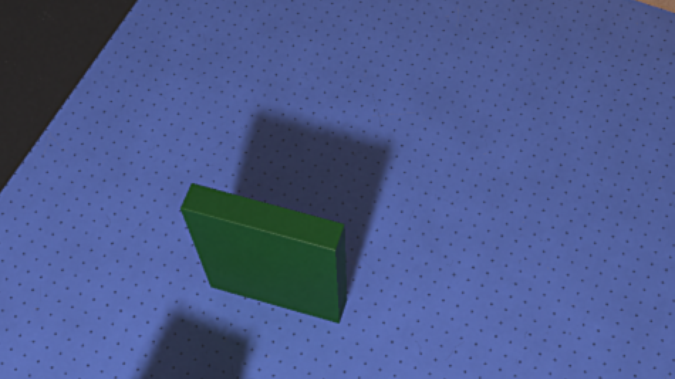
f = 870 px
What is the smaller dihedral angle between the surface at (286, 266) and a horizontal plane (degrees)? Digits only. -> 90
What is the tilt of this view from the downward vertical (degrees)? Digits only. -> 29
